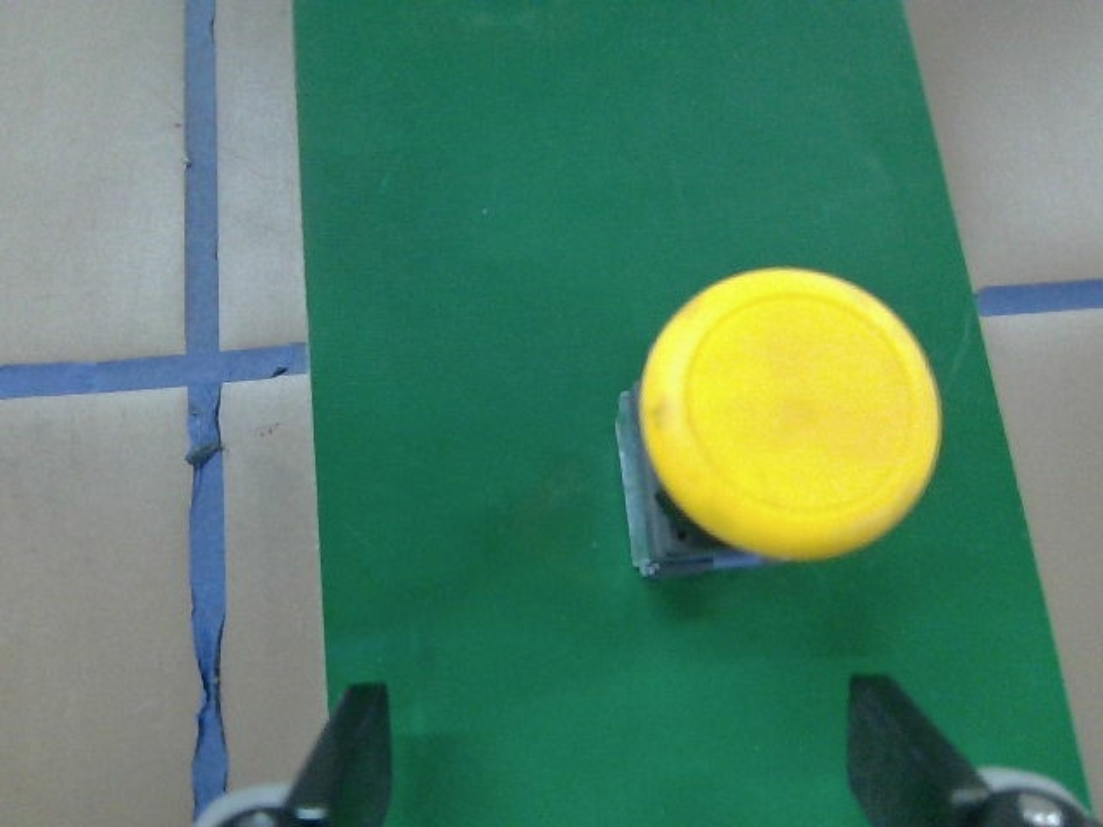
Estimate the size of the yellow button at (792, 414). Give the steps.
Real span ≈ 4.7 cm
Endpoints: (640, 414), (940, 414)
Span in the image = 940 - 640 = 300 px
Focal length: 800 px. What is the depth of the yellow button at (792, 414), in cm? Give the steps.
Distance = focal length × real span / span in the image = 800 × 4.7 / 300 = 12.5 cm
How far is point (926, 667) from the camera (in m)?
0.163
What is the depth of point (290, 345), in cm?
24.6
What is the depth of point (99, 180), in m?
0.254
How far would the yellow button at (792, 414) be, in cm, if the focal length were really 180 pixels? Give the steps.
Distance = focal length × real span / span in the image = 180 × 4.7 / 300 = 2.8 cm
